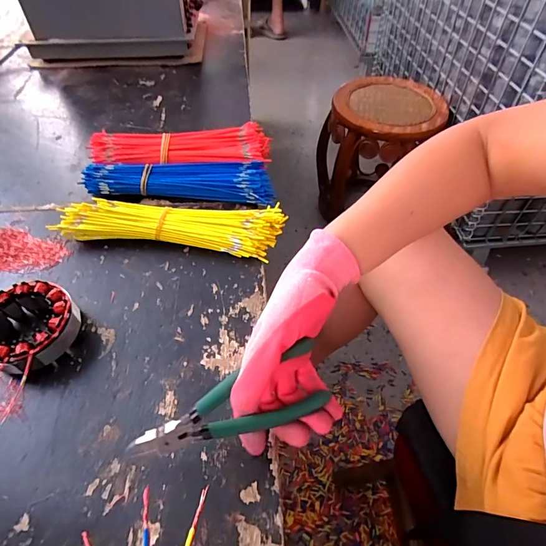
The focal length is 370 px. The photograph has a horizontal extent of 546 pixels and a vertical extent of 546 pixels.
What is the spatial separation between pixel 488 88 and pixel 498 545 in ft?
3.065

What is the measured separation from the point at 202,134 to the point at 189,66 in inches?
12.23

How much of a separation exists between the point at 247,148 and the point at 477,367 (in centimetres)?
40.7

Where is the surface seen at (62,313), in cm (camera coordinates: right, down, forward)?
(-20.2, 3.9, 35.8)

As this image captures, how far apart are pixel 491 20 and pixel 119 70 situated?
0.827 meters

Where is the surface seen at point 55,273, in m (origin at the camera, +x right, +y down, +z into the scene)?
(-0.250, 0.001, 0.430)

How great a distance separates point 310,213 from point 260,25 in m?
1.620

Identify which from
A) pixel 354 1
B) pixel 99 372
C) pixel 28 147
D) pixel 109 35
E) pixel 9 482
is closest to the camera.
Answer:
pixel 9 482

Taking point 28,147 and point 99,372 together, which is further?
point 28,147

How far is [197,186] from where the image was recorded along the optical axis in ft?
1.625

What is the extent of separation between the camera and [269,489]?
29.1 cm

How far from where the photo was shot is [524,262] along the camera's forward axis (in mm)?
1150

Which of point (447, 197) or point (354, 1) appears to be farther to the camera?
point (354, 1)

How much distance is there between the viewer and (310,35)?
7.673 ft

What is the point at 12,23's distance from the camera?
0.922 m

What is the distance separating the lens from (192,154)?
20.81 inches

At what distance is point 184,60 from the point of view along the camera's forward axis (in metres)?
0.773

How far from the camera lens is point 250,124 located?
0.560 metres

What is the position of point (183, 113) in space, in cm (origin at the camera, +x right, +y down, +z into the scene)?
(-15.7, -28.0, 65.5)

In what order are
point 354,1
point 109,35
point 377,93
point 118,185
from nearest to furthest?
point 118,185 → point 109,35 → point 377,93 → point 354,1

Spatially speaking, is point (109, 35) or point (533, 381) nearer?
point (533, 381)

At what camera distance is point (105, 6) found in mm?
706

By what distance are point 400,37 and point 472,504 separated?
138.9cm
